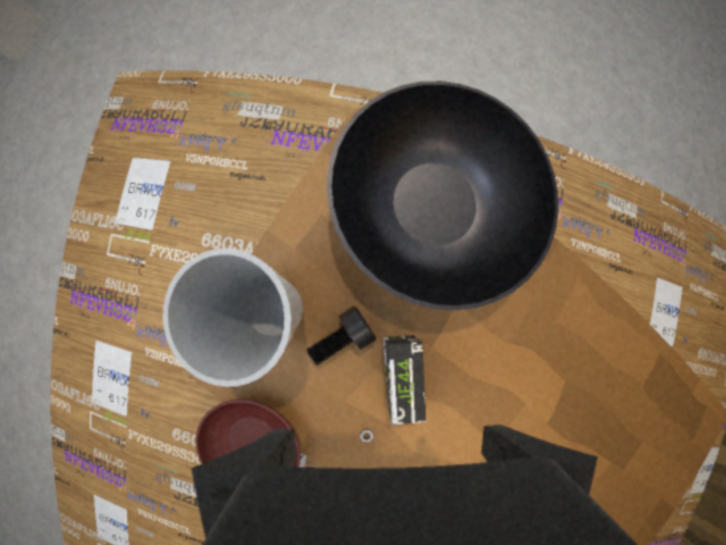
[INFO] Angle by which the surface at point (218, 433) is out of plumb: 57°
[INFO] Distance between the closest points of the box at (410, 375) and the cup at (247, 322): 2.4 inches
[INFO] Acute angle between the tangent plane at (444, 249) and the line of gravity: 81°
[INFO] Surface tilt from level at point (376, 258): 57°
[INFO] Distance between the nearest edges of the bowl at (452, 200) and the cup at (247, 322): 1.6 inches
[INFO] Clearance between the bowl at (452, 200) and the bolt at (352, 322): 1.2 inches
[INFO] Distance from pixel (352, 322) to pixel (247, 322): 3.3 inches
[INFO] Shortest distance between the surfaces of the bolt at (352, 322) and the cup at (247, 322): 0.6 inches
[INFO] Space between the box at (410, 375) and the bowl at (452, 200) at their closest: 1.0 inches
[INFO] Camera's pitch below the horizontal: 87°
